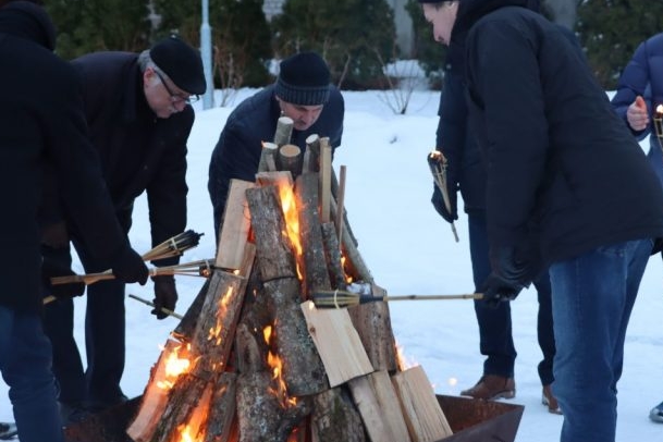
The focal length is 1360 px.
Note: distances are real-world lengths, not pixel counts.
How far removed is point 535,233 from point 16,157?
1.72 metres

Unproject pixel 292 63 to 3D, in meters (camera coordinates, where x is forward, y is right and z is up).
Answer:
(5.61, -0.16, 0.65)

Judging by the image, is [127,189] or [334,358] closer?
[334,358]

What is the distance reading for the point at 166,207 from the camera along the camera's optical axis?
6.16 meters

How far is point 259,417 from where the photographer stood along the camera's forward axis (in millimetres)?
5145

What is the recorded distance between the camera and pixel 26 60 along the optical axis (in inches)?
180

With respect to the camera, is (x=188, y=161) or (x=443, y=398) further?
(x=188, y=161)

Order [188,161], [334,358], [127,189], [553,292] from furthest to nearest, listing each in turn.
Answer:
[188,161]
[127,189]
[334,358]
[553,292]

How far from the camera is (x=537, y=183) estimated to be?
4130mm

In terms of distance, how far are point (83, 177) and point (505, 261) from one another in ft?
4.91

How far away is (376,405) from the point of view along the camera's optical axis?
16.8 ft

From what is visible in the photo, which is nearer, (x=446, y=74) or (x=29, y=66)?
(x=29, y=66)

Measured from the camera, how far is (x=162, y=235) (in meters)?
6.21

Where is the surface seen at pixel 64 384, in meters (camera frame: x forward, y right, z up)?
(6.23, -1.22, -0.75)

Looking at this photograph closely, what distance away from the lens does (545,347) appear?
20.8 ft

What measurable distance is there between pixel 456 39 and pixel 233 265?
122cm

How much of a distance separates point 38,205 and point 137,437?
3.68ft

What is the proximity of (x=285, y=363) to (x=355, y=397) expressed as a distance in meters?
0.29

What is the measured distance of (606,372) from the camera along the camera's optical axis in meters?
4.18

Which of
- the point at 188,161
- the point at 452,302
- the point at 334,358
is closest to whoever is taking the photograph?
the point at 334,358

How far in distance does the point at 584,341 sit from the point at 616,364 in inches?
26.5

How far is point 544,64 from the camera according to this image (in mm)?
4180

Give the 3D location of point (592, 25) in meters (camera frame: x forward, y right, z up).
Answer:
(14.72, 2.81, 2.10)
